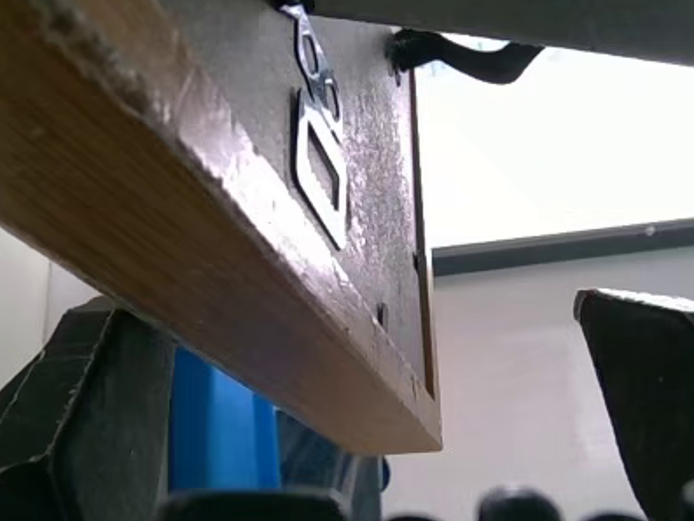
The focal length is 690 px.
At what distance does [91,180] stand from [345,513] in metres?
0.037

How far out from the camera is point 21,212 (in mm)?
63

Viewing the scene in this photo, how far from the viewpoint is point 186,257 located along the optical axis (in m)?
0.069

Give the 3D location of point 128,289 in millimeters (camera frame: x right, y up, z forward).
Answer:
(-22, -3, 69)

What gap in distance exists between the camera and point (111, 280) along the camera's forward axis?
0.068 metres

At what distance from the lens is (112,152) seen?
6.1cm

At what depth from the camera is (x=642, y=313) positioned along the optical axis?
0.291 feet

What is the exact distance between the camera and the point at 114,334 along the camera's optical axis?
0.075 m

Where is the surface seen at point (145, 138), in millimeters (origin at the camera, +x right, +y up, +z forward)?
(-18, 11, 61)

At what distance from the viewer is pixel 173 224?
2.58 inches

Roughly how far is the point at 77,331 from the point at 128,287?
0.038 ft

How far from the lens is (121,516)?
0.232ft

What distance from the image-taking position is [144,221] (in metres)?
0.064

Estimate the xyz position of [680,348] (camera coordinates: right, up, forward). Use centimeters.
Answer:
(3.8, -1.0, 7.9)
